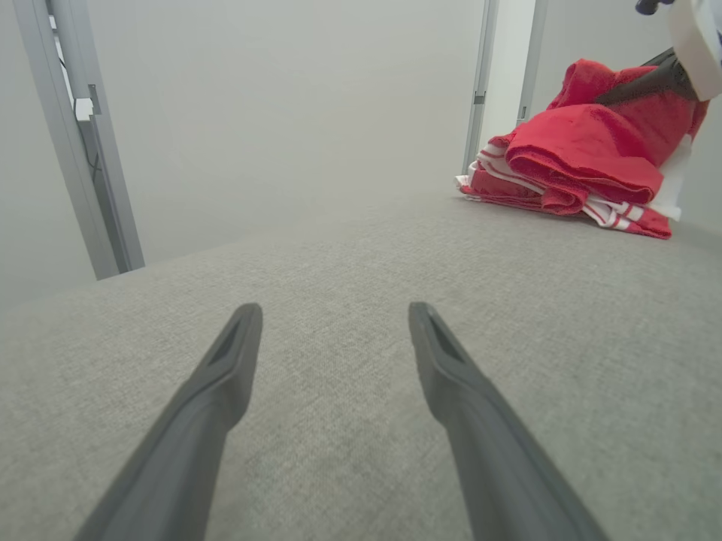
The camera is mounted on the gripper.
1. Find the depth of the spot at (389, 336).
0.162 meters
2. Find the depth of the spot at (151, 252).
0.550 meters
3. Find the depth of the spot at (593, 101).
0.380 meters
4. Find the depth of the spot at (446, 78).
0.960 meters
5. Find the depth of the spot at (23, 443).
0.103 meters
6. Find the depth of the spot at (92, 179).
0.466 meters
